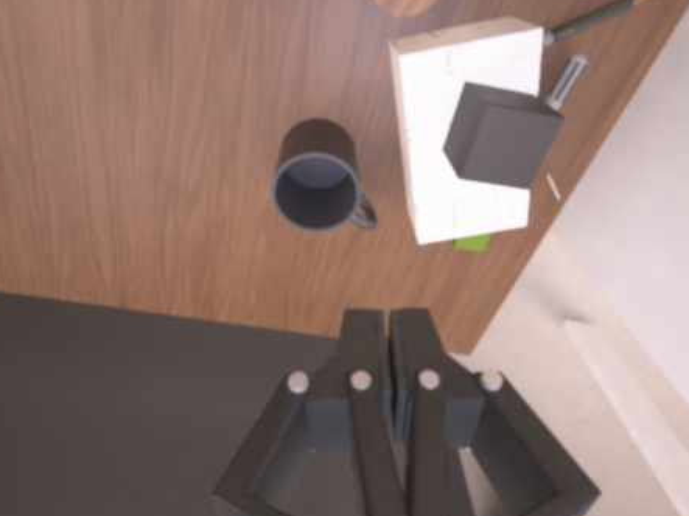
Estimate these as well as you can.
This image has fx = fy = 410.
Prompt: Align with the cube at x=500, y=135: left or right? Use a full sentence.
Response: For alignment with the cube at x=500, y=135, the direction of travel is right.

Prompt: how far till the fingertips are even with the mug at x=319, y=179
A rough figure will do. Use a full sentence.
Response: Ignoring sideways offset, the mug at x=319, y=179 is ahead of the fingertips along the approach axis by 27 cm.

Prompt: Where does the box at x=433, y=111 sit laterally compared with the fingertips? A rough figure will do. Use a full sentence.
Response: Relative to the jaws, the side-to-side position of the box at x=433, y=111 is 5 cm right.

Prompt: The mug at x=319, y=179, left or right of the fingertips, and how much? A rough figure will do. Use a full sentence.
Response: To be in line with the mug at x=319, y=179, the fingertips should slide 4 cm left.

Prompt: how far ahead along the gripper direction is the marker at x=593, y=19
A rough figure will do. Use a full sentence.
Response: In the pointing direction, the distance still to close between the jaws and the marker at x=593, y=19 is 28 cm.

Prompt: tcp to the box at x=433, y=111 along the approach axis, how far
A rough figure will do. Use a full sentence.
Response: The approach depth from the fingertips to the box at x=433, y=111 is about 22 cm.

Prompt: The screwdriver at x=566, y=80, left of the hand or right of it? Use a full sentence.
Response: Relative to the end effector, the screwdriver at x=566, y=80 falls on the right.

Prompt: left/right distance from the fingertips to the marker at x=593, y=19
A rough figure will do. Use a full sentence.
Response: Lining my fingers up with the marker at x=593, y=19 takes a sideways move of 18 cm right.

